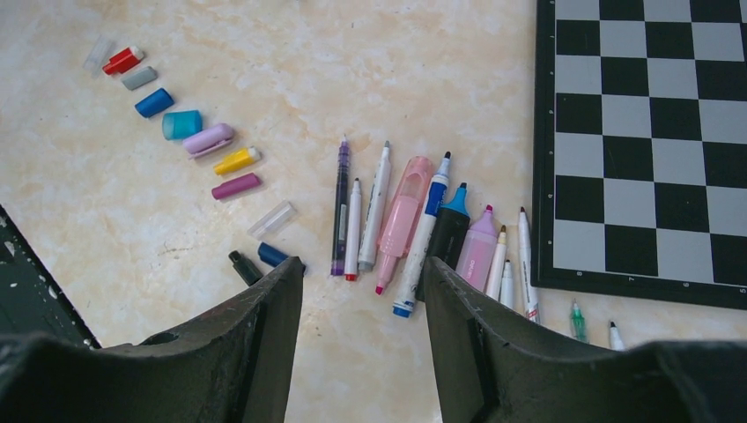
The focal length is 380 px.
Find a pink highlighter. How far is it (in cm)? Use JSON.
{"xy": [397, 233], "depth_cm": 30.2}
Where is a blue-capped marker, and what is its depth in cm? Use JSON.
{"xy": [440, 181], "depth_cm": 30.8}
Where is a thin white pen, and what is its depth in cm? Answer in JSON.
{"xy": [374, 216], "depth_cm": 30.9}
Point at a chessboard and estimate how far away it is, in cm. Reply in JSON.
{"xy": [639, 213], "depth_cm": 27.8}
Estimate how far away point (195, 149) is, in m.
0.334
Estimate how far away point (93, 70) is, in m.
0.388
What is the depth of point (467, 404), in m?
0.086
